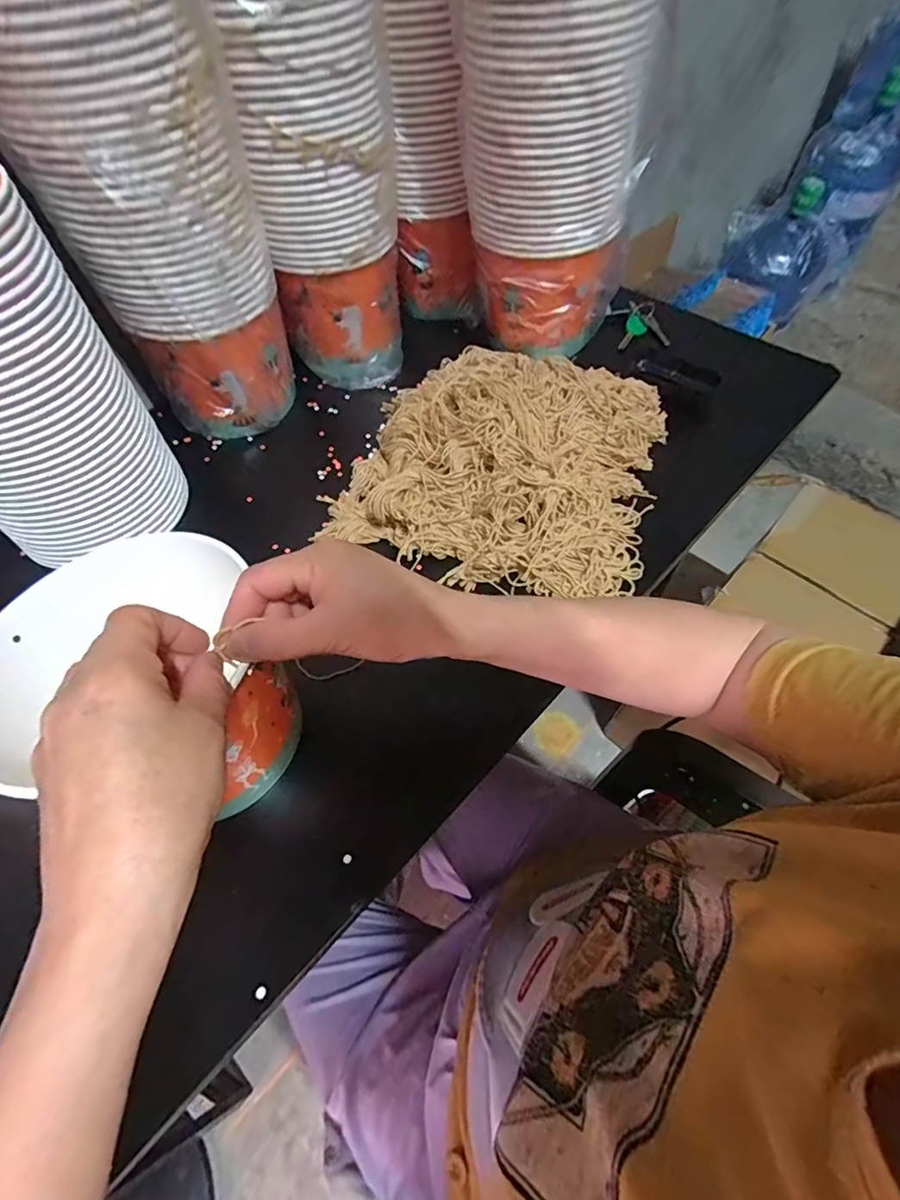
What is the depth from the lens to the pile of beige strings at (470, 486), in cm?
51.7
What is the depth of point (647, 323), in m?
0.660
